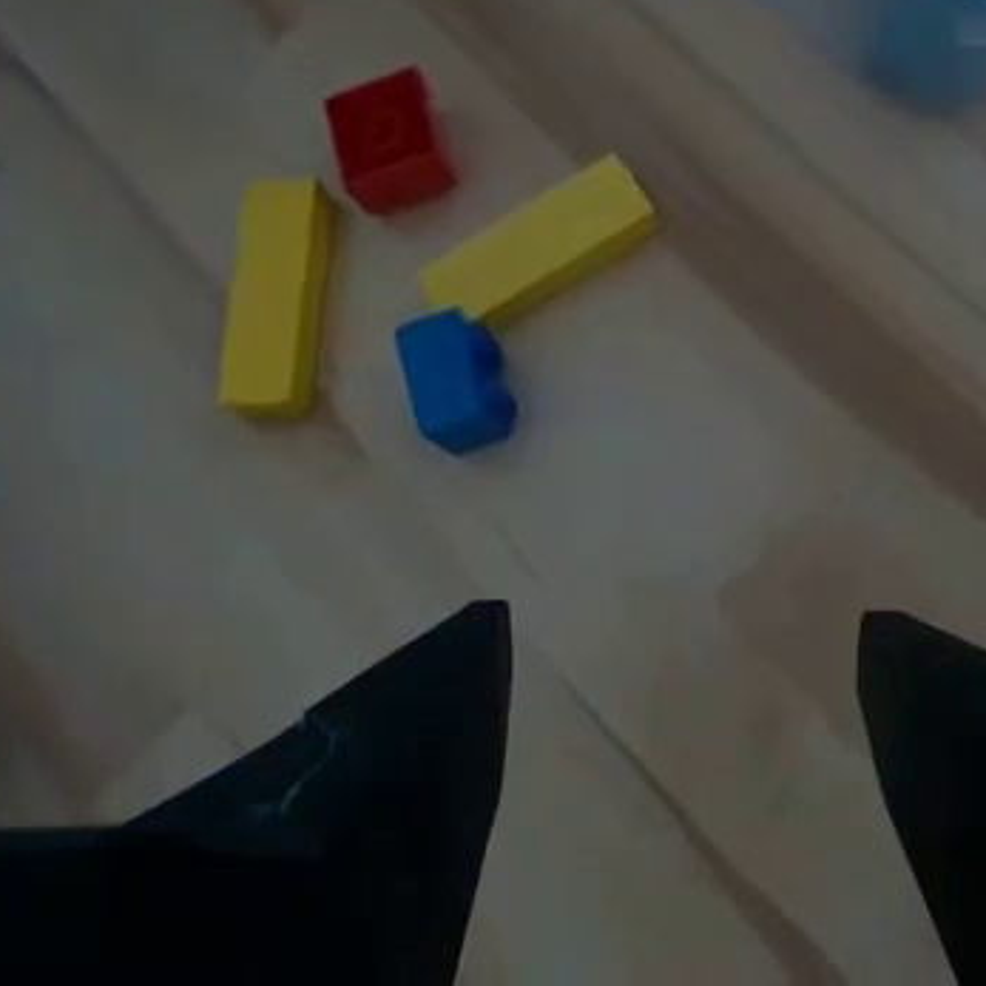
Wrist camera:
**Question:** How far is the red block at (387, 137) from me, looking through this camera in centimeters? Tell me briefly.
**Answer:** The depth is 28.1 centimeters.

**Question:** At what distance from the camera does the blue block at (450, 382) appear in centimeters? Tell me briefly.
**Answer:** It's 25.2 centimeters away.

**Question:** how wide the red block at (387, 137) is in centimeters? Tell me briefly.
**Answer:** About 3.3 centimeters.

**Question:** How far is the blue block at (450, 382) located from the red block at (387, 137) in centimeters? Tell me briefly.
**Answer:** Just about 8.7 centimeters.

